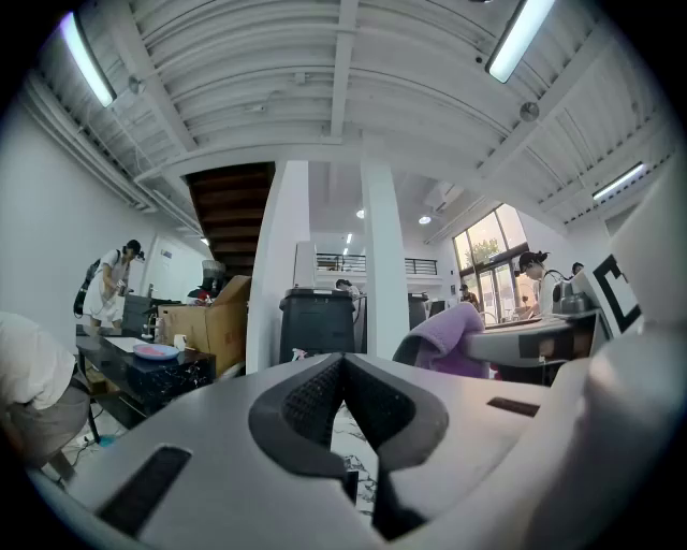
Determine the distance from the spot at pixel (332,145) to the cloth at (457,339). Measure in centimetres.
~180.3 cm
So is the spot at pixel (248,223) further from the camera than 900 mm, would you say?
yes
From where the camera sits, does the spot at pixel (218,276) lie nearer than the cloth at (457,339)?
no
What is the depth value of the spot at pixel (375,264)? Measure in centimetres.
~99.6 cm
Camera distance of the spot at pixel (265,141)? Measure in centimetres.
~122.5 cm
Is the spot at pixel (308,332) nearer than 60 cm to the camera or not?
no
